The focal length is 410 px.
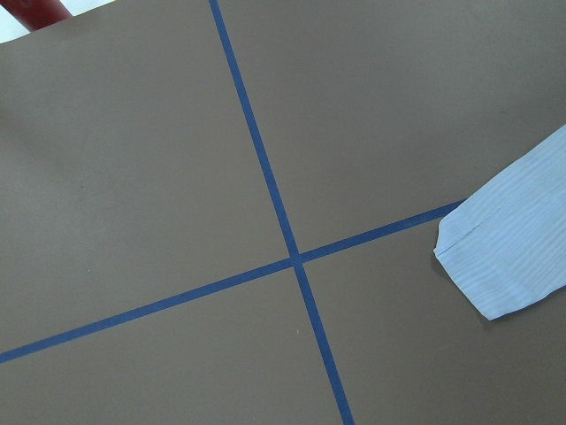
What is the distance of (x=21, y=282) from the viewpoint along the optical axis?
453mm

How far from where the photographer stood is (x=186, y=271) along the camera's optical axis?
0.43m

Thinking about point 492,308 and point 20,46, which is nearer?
point 492,308

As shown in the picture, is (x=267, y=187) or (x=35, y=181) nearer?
(x=267, y=187)

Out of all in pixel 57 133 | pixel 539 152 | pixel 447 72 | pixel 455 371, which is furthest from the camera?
pixel 57 133

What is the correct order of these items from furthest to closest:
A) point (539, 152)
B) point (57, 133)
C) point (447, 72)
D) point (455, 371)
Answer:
point (57, 133) > point (447, 72) > point (539, 152) > point (455, 371)

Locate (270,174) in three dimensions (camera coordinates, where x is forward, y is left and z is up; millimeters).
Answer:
(449, 15, 44)

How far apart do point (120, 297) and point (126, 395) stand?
98 millimetres

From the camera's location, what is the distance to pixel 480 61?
45.1 cm

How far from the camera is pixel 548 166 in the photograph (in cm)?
41.1

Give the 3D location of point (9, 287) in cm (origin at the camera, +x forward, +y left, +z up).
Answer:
(45.4, 30.3, -8.0)

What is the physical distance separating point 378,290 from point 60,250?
34.8 centimetres

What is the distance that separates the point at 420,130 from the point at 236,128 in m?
0.20

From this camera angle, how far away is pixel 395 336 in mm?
394

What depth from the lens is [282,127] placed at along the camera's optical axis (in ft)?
1.51

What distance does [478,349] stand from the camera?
0.38 m

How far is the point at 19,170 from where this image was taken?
488 mm

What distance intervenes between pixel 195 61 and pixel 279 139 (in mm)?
147

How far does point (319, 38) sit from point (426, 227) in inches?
9.87

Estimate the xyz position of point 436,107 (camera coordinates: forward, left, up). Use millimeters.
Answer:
(445, -165, 116)

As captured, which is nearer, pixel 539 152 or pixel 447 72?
pixel 539 152

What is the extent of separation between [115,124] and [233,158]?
0.499 feet

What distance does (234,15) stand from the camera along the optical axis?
0.50 m
